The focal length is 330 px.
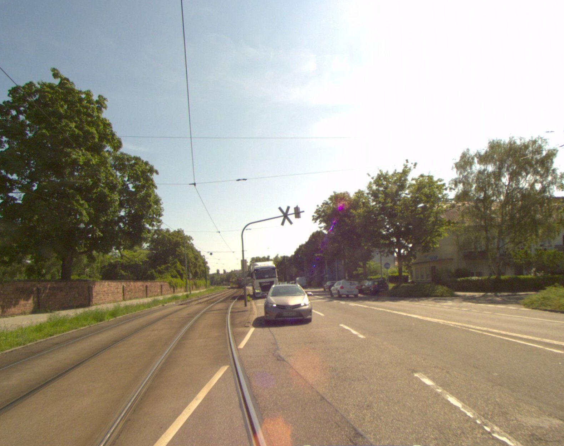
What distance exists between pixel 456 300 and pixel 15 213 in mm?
27358

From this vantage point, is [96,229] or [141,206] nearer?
[96,229]

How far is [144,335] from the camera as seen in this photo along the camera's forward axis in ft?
35.6

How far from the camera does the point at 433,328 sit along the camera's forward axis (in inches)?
378

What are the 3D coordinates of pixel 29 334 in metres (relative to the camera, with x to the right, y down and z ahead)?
(-8.42, 3.77, 11.14)

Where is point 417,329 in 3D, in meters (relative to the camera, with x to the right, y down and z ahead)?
(4.34, 3.35, 9.67)

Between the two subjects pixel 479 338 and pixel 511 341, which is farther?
pixel 479 338

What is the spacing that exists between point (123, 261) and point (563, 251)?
7735cm

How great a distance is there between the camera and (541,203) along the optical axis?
24.8 meters

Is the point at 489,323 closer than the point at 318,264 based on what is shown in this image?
Yes

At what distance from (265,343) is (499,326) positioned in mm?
7183

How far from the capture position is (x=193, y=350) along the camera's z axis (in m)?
7.93

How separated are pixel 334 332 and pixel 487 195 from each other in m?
24.6

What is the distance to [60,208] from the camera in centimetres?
2049

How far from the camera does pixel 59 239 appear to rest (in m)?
21.9

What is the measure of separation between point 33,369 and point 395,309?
14.1 m

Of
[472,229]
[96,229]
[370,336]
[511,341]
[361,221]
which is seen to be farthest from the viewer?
[361,221]

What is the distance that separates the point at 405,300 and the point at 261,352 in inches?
657

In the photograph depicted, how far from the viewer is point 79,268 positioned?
57689 millimetres

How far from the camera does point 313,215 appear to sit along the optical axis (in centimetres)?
5193

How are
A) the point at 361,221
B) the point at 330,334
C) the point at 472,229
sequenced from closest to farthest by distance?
1. the point at 330,334
2. the point at 472,229
3. the point at 361,221

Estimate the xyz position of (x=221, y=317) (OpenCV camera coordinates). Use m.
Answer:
(-2.91, 4.56, 15.48)

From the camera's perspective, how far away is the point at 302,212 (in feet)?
69.7
